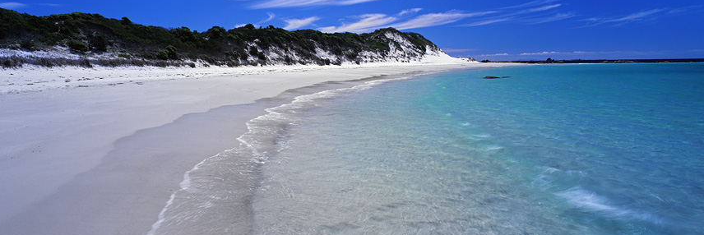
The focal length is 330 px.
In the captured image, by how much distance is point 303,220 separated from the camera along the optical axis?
2.86 metres

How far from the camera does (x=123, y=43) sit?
84.8 feet

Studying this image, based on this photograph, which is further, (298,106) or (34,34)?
(34,34)

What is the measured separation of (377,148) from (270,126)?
249cm

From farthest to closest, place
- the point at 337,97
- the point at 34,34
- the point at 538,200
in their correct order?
the point at 34,34
the point at 337,97
the point at 538,200

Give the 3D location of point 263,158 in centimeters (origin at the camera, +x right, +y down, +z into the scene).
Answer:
(-124, 57, 455)

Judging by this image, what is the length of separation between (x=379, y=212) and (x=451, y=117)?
588cm

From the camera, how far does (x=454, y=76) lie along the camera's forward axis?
3181 centimetres

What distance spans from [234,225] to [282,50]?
130ft

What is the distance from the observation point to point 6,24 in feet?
66.4

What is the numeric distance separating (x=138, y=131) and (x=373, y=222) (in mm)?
4658

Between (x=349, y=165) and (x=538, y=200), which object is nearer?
(x=538, y=200)

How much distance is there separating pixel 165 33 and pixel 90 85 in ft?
74.6

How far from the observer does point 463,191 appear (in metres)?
3.67

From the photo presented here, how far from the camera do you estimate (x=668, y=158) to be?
16.7 ft

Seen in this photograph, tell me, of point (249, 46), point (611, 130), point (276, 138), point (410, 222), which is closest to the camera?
point (410, 222)

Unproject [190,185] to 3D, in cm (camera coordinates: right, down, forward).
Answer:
(-173, 73, 345)

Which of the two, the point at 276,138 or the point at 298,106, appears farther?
the point at 298,106

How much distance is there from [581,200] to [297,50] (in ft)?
137

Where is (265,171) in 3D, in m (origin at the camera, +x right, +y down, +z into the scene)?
(-1.09, 0.67, 4.05)

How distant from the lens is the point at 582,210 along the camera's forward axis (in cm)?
337

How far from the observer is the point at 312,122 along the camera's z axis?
717cm

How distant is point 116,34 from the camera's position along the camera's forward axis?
2627 centimetres
